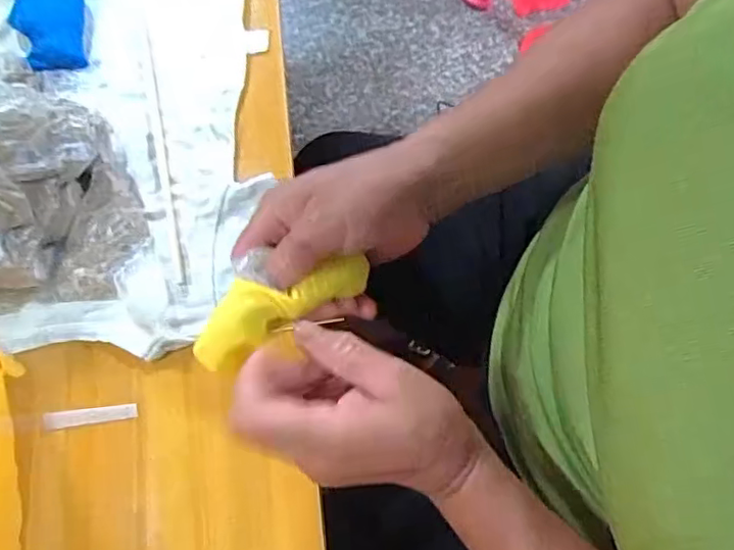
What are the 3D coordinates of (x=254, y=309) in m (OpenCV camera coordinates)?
(-0.058, 0.019, 0.319)

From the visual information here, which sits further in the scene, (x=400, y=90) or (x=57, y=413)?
(x=400, y=90)

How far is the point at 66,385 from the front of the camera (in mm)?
408

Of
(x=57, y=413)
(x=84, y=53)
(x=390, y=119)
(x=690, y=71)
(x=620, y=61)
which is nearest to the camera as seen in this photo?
(x=690, y=71)

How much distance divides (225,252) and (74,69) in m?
0.195

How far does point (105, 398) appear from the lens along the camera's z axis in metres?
0.403

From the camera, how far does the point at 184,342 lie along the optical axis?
408mm

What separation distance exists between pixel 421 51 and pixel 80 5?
27.51 inches

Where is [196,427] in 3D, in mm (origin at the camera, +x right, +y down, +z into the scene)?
(-110, 100, 393)

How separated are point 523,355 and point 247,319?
17.1 cm

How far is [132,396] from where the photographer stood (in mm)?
403

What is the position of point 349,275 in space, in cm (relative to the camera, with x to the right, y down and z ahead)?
(-0.9, 0.1, 34.8)

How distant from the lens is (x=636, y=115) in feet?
0.818

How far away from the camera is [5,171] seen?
1.326 feet

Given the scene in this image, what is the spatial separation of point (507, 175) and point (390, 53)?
2.689 ft

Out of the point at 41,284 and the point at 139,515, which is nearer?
the point at 139,515

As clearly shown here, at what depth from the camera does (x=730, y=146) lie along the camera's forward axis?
0.207m

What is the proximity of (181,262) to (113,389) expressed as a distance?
95 mm

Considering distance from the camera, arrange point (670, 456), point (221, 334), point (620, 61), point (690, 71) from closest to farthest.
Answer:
point (670, 456), point (690, 71), point (221, 334), point (620, 61)

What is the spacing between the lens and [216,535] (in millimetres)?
362

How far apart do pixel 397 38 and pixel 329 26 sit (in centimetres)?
12.5

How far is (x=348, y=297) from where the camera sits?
35.2 centimetres

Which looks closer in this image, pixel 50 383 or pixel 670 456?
pixel 670 456
